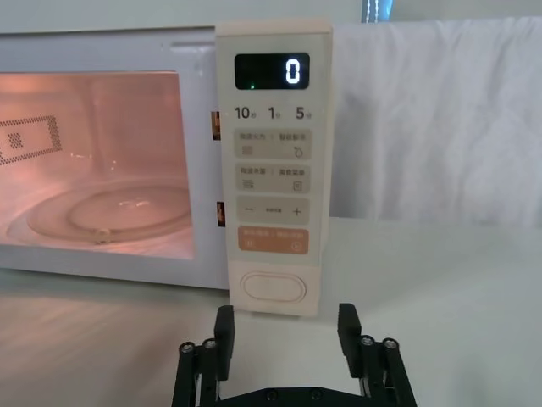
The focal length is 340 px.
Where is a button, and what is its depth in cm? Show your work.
Location: (279, 287)
Edges: (240, 284), (305, 289)
Apparent size = sqrt((305 - 240)^2 + (289 - 284)^2) = 65 px
Actual size: about 5.7 cm
Depth = focal length * actual size / apparent size = 340 * 5.7 / 65 = 29.8 cm
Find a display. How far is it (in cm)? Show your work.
Location: (258, 71)
Edges: (235, 71), (309, 71)
Apparent size = 309 - 235 = 74 px
Actual size: about 5.2 cm
Depth = focal length * actual size / apparent size = 340 * 5.2 / 74 = 23.9 cm
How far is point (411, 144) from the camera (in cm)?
57.4
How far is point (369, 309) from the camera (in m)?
0.33
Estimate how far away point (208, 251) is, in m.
0.31
